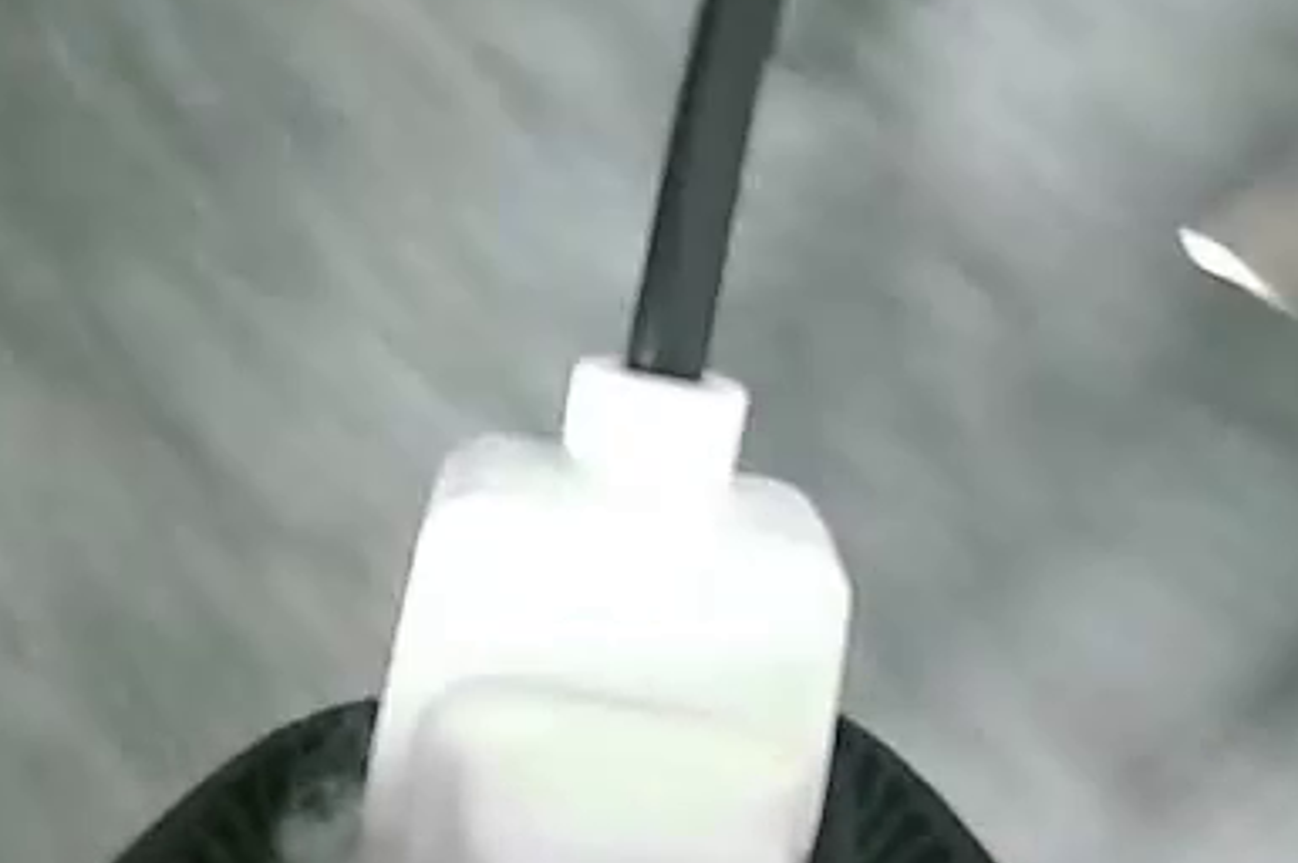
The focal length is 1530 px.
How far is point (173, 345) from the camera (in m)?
0.169
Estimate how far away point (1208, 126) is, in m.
0.150
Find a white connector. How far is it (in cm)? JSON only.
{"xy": [618, 662], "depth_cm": 11.2}
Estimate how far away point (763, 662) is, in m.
0.113
